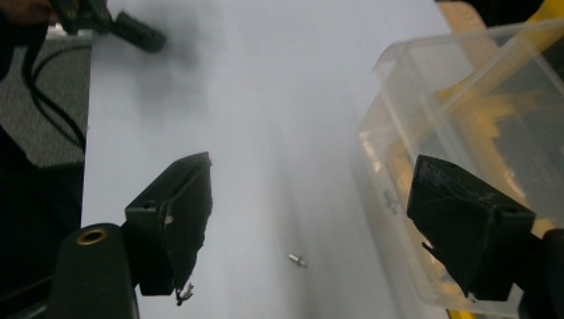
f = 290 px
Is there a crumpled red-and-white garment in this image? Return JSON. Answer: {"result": false}
Can you estimate how far pixel <246, 91> is from pixel <264, 91>, in inches? Return JSON. Answer: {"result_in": 0.8}
depth of pixel <330, 150>
(Unit: inches) Return JSON. Answer: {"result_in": 12.8}
small metal screw visible? Return JSON. Answer: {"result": true}
